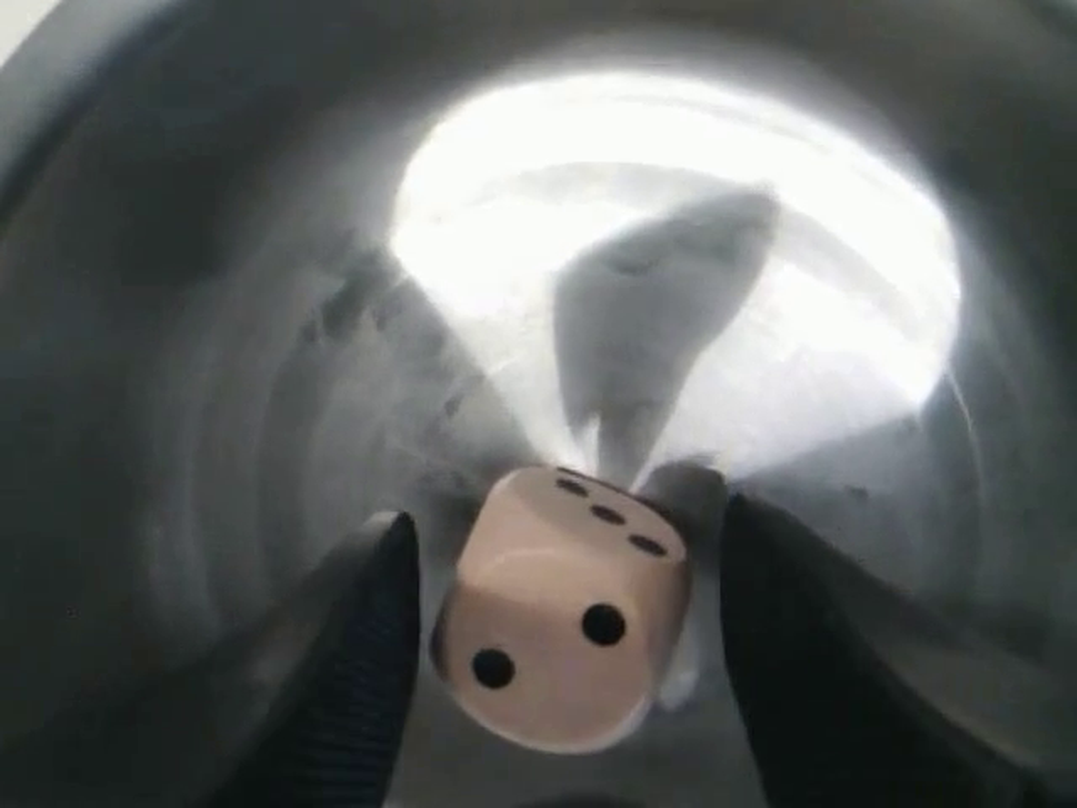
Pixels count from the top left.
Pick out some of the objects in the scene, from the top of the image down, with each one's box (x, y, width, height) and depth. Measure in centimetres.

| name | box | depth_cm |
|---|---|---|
| metal bowl | [0, 0, 1077, 808] | 13.2 |
| beige die | [434, 468, 256, 286] | 10.5 |

